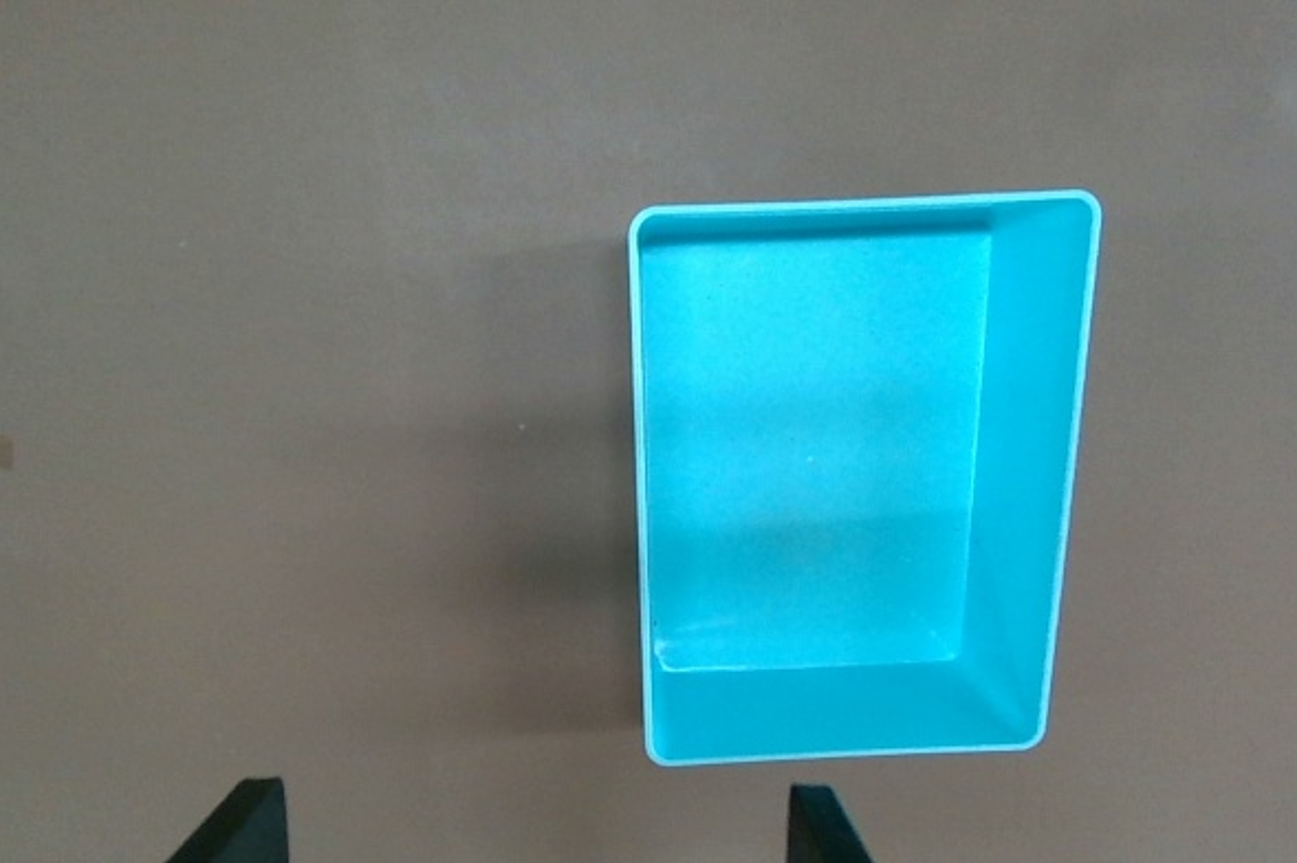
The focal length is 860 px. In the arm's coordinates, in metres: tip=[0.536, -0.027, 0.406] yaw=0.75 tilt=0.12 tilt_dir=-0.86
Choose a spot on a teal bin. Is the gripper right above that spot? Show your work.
Teal bin: at (864, 366)
Going straight down, the gripper lands at: (581, 443)
Error right in the image ≈ 0.182 m
Error up in the image ≈ 0.047 m
Image right, in the arm's axes = (cos(yaw), sin(yaw)) = (cos(0.75), sin(0.75)) = (0.732, 0.682)
Image up, in the arm's axes = (-sin(yaw), cos(yaw)) = (-0.682, 0.732)
Move = error right × image right + error up × image up = 0.182 × (0.732, 0.682) + 0.047 × (-0.682, 0.732) = (0.101, 0.159) m
New position = tip + move = (0.536, -0.027) + (0.101, 0.159) = (0.637, 0.132) m
Distance to move = √(0.101² + 0.159²) = 0.188 m
Lined up (within 0.02 m)? 0.188 ≥ 0.02, so no
